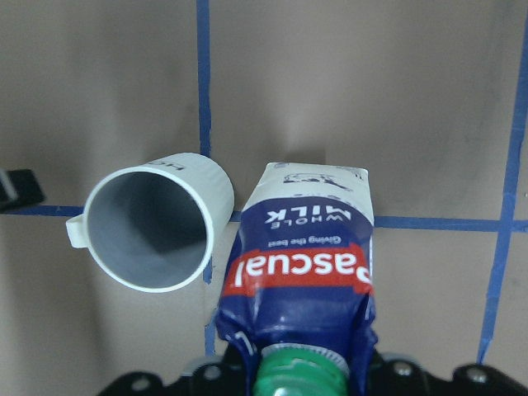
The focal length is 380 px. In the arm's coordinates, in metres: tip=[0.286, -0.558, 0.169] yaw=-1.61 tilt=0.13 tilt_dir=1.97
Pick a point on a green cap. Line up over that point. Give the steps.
Green cap: pixel (292, 371)
Spot straight below the gripper: (303, 235)
Offset right in the picture ≈ 0.002 m
Offset up in the picture ≈ 0.012 m (measured in the arm's xy plane; from this camera angle, the point appears below the landing spot)
Picture right, in the arm's axes = (cos(yaw), sin(yaw)) = (cos(-1.61), sin(-1.61)) = (-0.039, -0.999)
Picture up, in the arm's axes = (-sin(yaw), cos(yaw)) = (0.999, -0.039)
Move = offset right × picture right + offset up × picture up = 0.002 × (-0.039, -0.999) + 0.012 × (0.999, -0.039) = (0.012, -0.002) m
New position = tip + move = (0.286, -0.558) + (0.012, -0.002) = (0.298, -0.560) m
Length of the move = √(0.012² + (-0.002)²) = 0.012 m
Lined up already (within 0.02 m)? 0.012 < 0.02, so yes
